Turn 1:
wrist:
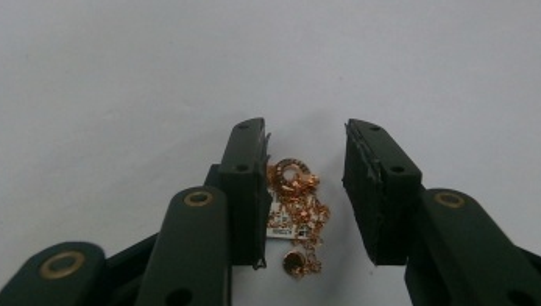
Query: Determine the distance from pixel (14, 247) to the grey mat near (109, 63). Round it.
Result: Straight line: 6 cm.
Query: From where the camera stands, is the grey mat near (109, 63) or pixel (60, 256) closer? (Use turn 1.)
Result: Pixel (60, 256).
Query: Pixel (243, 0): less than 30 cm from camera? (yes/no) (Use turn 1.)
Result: yes
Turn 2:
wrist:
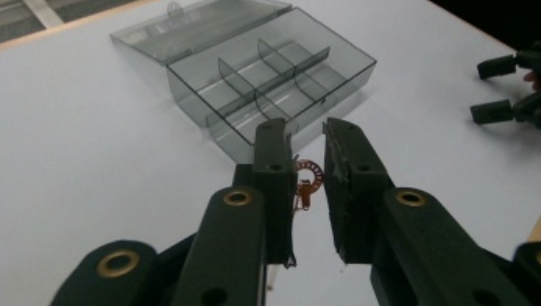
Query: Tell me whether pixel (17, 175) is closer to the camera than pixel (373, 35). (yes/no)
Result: yes
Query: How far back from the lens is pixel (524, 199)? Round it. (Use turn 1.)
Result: About 12 cm from the camera.
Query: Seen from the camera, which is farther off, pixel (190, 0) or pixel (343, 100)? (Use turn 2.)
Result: I'd go with pixel (190, 0).
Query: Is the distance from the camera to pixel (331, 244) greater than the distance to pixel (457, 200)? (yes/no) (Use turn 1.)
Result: yes
